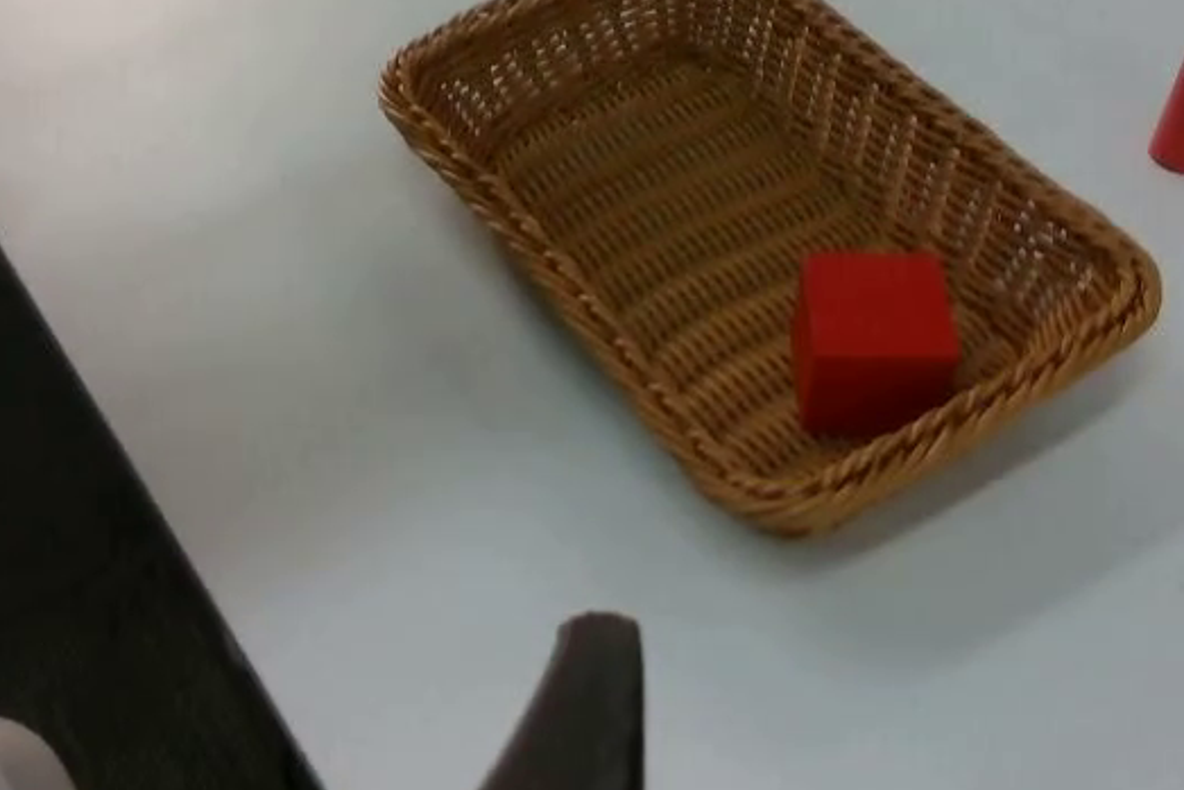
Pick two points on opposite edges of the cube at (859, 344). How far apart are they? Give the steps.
Physical size ≈ 5.8 cm
Endpoints: (793, 344), (958, 344)
Size in pixels = 958 − 793 = 165 px
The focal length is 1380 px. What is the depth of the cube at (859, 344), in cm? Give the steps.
Depth = focal length × physical size / size in pixels = 1380 × 5.8 / 165 = 48.5 cm
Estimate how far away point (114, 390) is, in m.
0.536
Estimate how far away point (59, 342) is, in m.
0.554
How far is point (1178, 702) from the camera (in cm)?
45.0
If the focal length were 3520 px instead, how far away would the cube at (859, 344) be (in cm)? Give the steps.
Depth = focal length × physical size / size in pixels = 3520 × 5.8 / 165 = 123.7 cm
